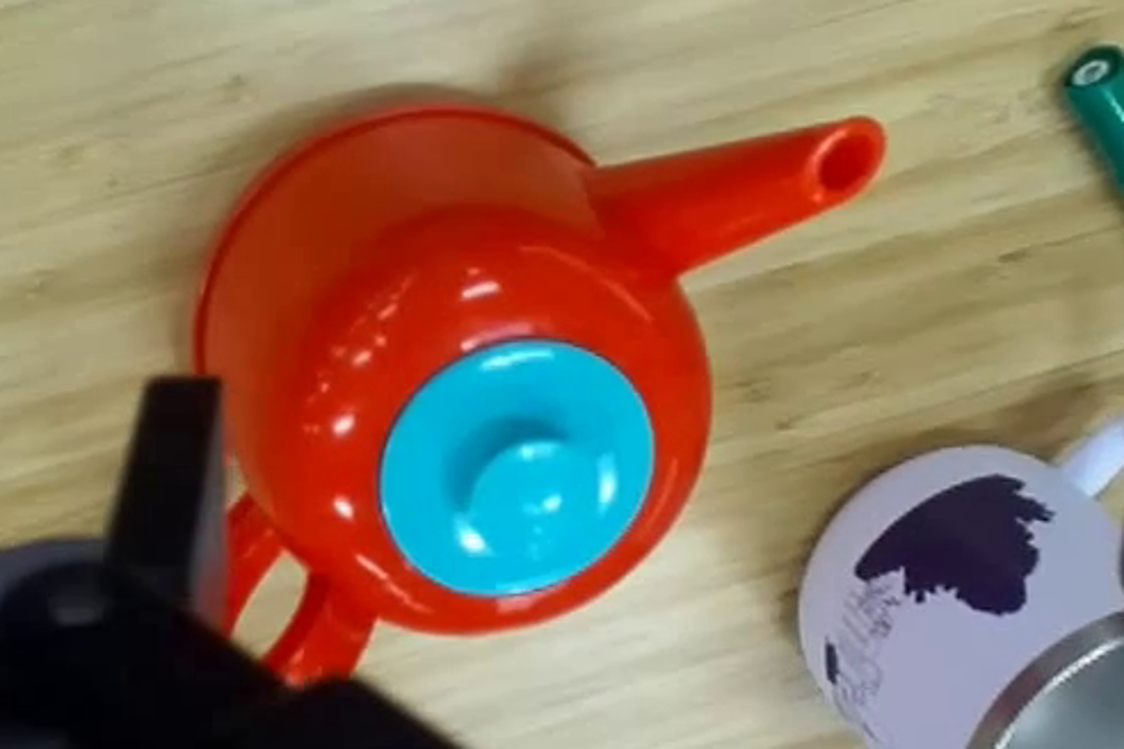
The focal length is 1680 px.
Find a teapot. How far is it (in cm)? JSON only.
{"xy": [442, 316], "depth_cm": 33.3}
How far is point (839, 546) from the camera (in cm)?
46.0
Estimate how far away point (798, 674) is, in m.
0.495
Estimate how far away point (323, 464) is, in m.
0.340
